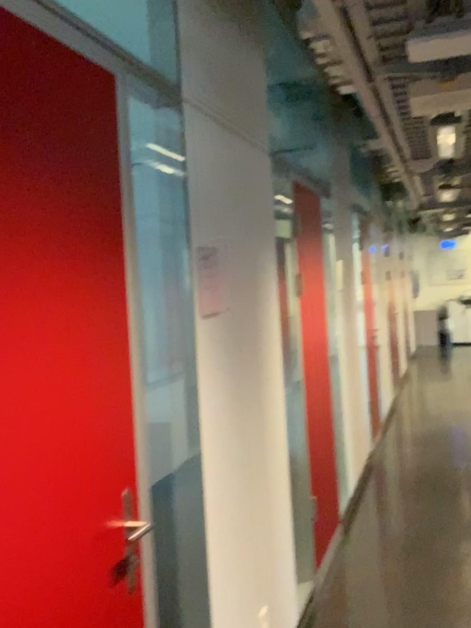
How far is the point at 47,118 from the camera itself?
1601mm

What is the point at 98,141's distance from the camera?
1.84 m

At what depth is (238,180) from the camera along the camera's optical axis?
3108 millimetres

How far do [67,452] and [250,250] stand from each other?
173 cm

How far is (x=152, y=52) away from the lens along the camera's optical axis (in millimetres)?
2469

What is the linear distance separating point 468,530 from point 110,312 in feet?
12.5

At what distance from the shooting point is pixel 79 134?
1742mm

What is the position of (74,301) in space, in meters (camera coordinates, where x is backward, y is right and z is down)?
(-1.68, -0.33, -0.03)

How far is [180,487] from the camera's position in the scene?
94.1 inches

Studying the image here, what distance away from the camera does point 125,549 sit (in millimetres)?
1876

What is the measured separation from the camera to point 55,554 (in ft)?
5.15

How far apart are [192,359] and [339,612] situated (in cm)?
208

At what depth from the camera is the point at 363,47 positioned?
266cm

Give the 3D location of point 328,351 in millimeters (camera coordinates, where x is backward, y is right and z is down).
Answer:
(-4768, 526, 213)

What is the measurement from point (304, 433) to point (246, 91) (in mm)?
1934

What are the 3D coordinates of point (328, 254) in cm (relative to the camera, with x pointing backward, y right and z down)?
(-487, 54, -35)

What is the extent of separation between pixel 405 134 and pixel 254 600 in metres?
2.29
